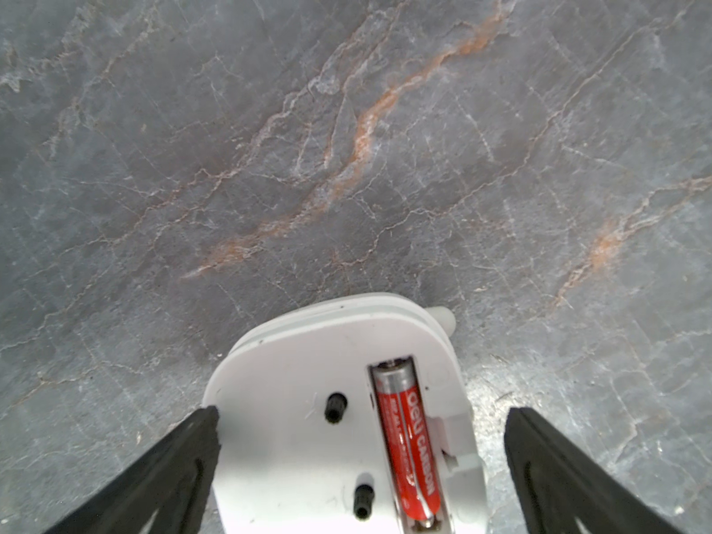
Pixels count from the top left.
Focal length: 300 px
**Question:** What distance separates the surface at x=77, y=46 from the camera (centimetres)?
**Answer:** 13.2 cm

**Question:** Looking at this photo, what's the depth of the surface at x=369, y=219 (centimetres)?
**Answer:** 13.0 cm

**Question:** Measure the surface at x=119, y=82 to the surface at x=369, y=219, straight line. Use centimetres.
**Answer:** 12.6 cm

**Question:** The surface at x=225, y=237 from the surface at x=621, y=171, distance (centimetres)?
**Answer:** 17.2 cm

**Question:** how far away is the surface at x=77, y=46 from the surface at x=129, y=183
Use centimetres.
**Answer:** 6.2 cm

